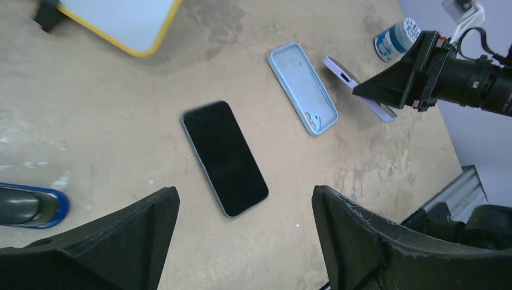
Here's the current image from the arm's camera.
> Report the longest visible dimension of the bare black phone at [212, 129]. A rough figure will do. Spell it out.
one hundred forty-three millimetres
> What's the overall length of the light-blue case at [288, 61]? A rough figure will do. Spell it out.
one hundred fifty-five millimetres
> Give me the range from the camera to the bare black phone at [212, 129]. A rough figure will do. Spell it out.
three hundred thirty-five millimetres
> What is the depth value of the light-blue case at [288, 61]? A rough figure will do. Spell it out.
four hundred twenty-eight millimetres
